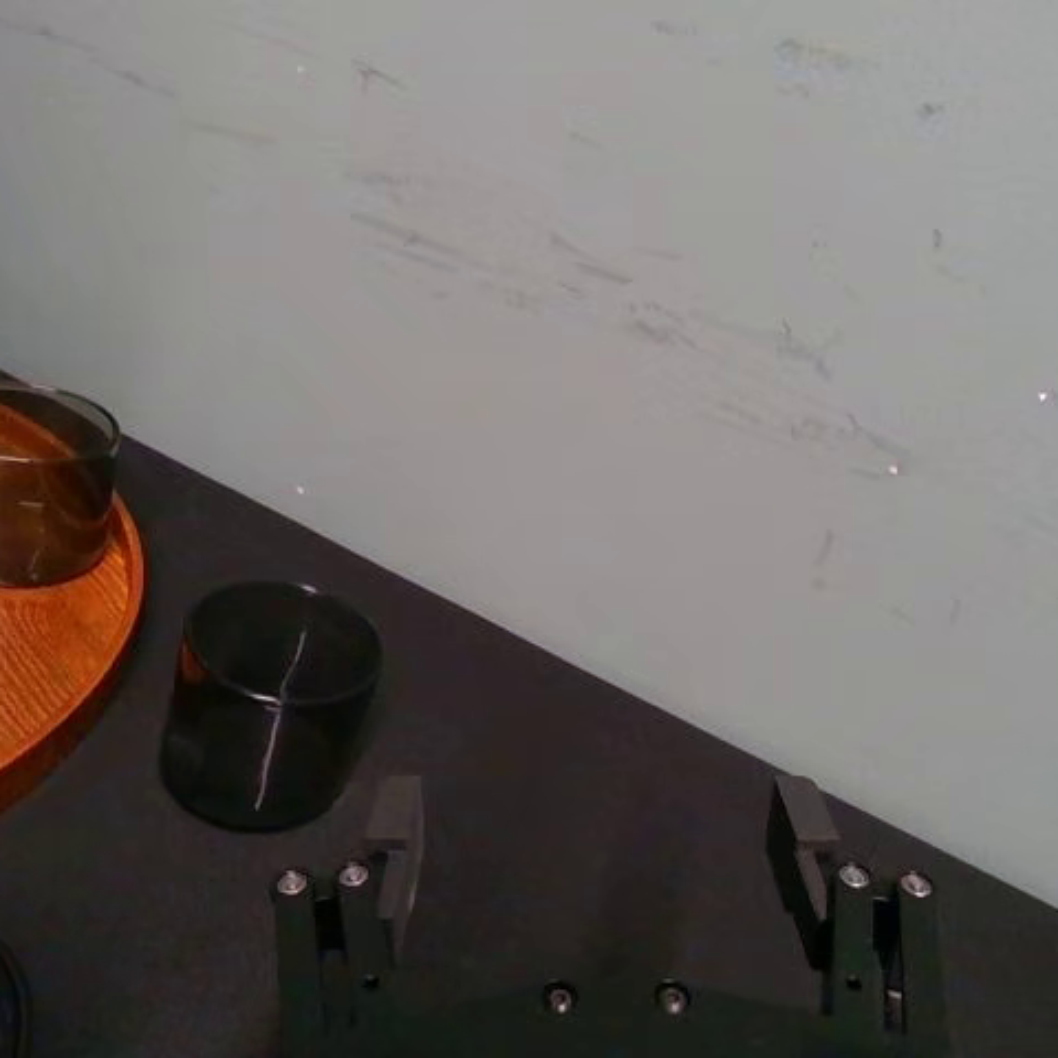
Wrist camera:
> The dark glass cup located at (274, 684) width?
about 6.2 cm
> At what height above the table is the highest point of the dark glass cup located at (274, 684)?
about 5.8 cm
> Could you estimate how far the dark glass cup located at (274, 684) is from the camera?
about 32.5 cm
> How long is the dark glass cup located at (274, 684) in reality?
about 8.6 cm
